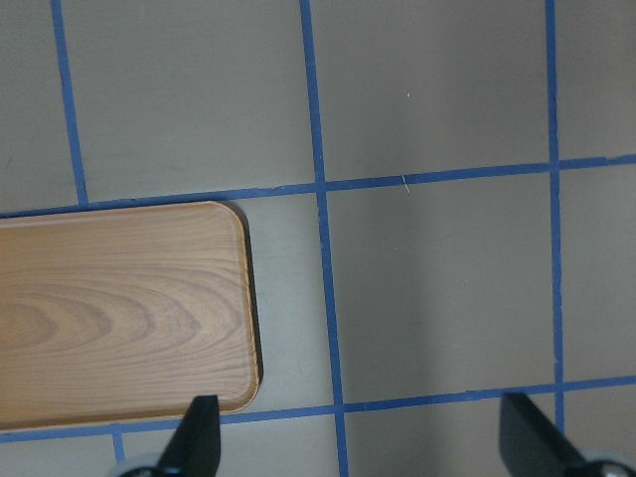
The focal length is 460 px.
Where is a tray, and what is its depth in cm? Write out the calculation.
Position in the image: (119, 309)
Edge pixels: (115, 210), (132, 418)
Span in the image = √((132 − 115)² + (418 − 210)²) = 209 px
Actual span ≈ 22.5 cm
Depth = focal length × actual span ÷ span in the image = 460 × 22.5 ÷ 209 = 49.5 cm
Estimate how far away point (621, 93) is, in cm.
46.8
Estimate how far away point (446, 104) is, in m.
0.466
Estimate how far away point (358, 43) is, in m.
0.458
